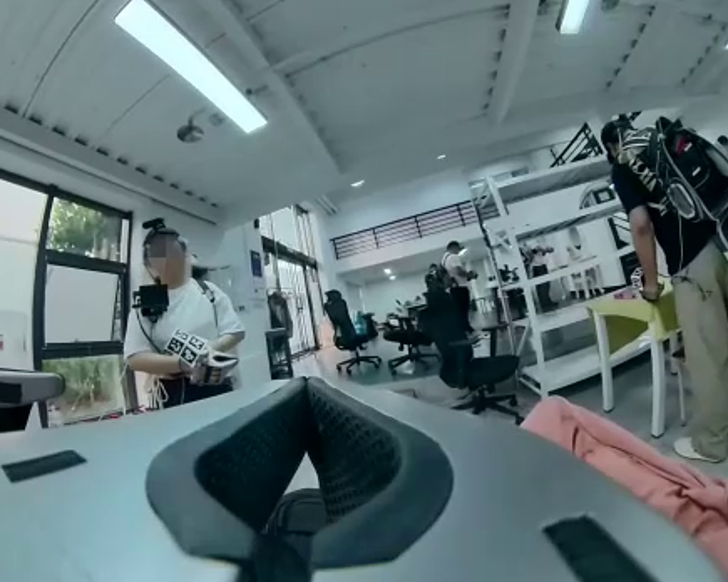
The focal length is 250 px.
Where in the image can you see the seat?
(663,479)

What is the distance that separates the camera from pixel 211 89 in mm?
1042

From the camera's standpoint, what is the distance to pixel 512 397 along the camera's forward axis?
6.724ft

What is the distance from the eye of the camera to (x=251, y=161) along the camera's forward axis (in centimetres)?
230.3

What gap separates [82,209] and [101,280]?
0.77m

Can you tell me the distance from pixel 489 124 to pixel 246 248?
12.590ft

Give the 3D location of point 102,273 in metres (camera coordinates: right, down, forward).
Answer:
(-2.599, -0.094, 1.722)

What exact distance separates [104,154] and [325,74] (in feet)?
7.21

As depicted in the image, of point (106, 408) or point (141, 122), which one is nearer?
point (141, 122)

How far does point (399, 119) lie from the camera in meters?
2.28

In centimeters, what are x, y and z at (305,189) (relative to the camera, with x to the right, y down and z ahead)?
(-69.6, -124.8, 288.5)

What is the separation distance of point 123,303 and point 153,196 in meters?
1.22

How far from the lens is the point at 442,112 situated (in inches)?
90.45

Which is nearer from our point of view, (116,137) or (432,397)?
(116,137)

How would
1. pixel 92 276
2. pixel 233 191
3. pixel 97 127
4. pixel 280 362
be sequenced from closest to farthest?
pixel 97 127, pixel 92 276, pixel 233 191, pixel 280 362

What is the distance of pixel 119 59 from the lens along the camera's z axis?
718 mm

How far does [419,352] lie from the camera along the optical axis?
3126mm

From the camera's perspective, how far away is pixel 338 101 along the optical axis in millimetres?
1847
